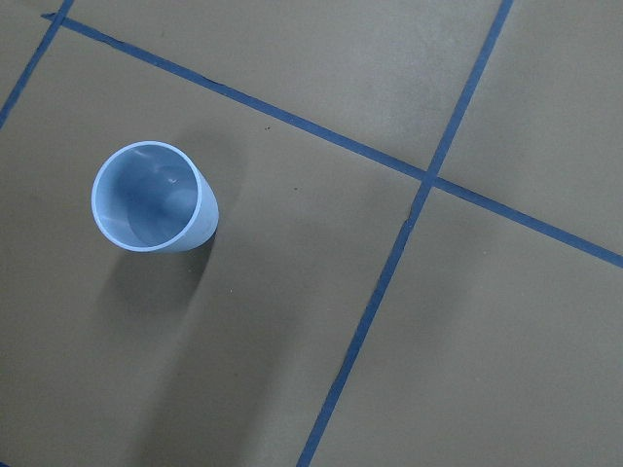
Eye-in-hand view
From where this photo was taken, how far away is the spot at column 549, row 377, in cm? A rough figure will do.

39cm

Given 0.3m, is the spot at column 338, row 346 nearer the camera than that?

nope

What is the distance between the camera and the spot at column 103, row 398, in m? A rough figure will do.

0.40m

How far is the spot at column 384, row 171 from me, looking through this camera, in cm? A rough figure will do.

42cm

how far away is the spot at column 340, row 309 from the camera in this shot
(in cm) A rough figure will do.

41cm

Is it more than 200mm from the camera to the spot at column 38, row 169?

yep

